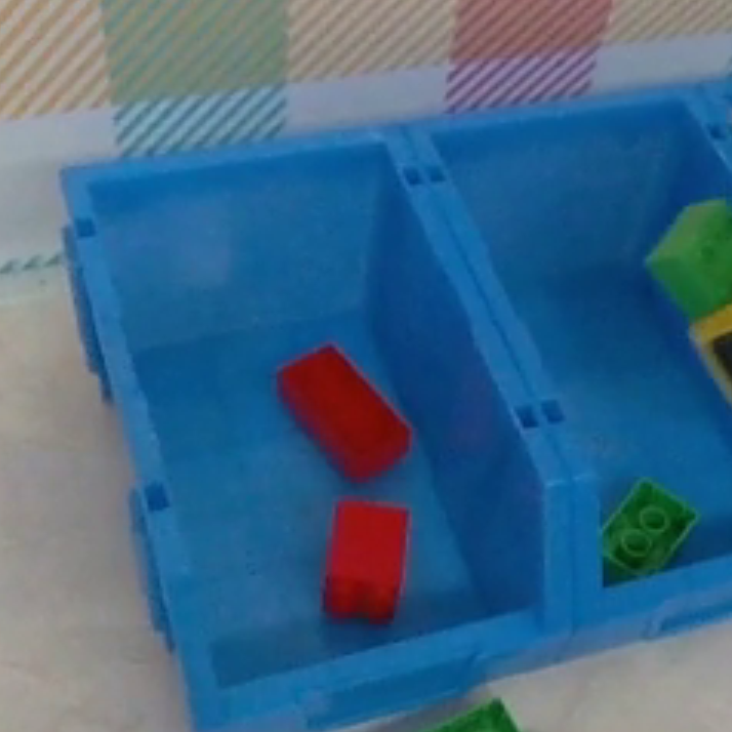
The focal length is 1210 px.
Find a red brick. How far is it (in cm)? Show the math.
Pixel: (342, 410)
Edges: (297, 357), (392, 470)
Size in the image = √((392 - 297)² + (470 - 357)²) = 148 px
Real size ≈ 7.2 cm
Distance from the camera = focal length · real size / size in the image = 1210 · 7.2 / 148 = 58.9 cm
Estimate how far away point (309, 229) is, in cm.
56.2
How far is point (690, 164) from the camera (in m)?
0.584
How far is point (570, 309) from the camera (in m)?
0.644
